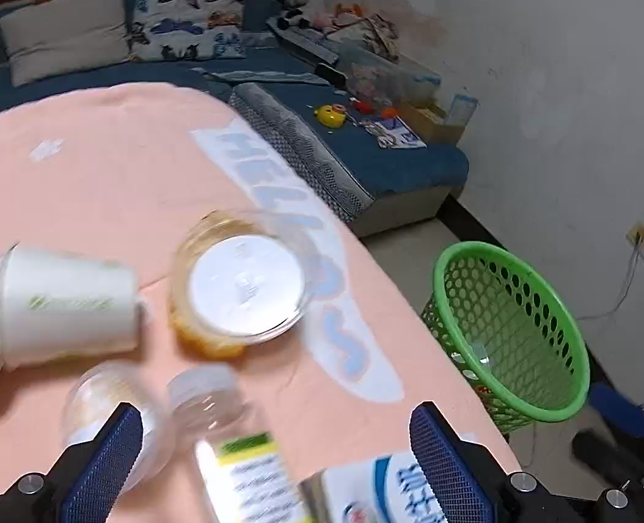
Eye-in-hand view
<question>Of point [165, 126] and point [385, 5], which one is farther from the camera?</question>
<answer>point [385, 5]</answer>
<question>How far apart, point to point, are point [393, 174] and point [503, 60]? Measure in meters.</question>
<answer>0.8</answer>
<question>How far back from the lens is point [503, 60]? Measure in meters.</question>
<answer>1.3</answer>
<question>How far is point [592, 356] from me, looking through this camera? Measure in meters.</question>
<answer>1.3</answer>
<question>Which is further into the scene, point [393, 174] or point [338, 27]?</question>
<answer>point [338, 27]</answer>
<question>distance from camera to point [109, 36]? Measure in meters.</question>
<answer>1.3</answer>
<question>Estimate the real-world distance between point [592, 356] and point [165, 126]. Measure in meters.</question>
<answer>1.7</answer>
<question>Point [385, 5] is how far from point [109, 36]? Measure in meters.</question>
<answer>1.4</answer>
